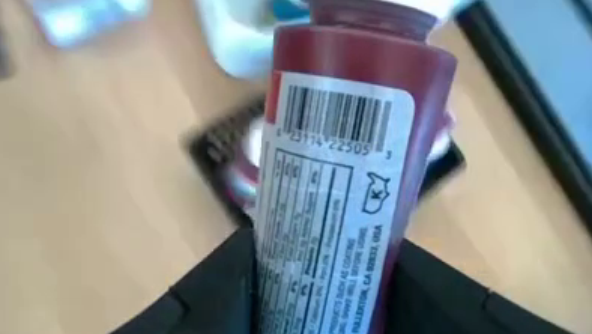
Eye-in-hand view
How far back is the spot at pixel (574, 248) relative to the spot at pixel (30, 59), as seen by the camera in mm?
76
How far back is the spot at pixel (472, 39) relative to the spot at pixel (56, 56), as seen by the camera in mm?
93
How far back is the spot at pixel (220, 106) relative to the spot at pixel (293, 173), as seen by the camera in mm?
271
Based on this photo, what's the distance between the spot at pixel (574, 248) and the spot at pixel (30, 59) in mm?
440
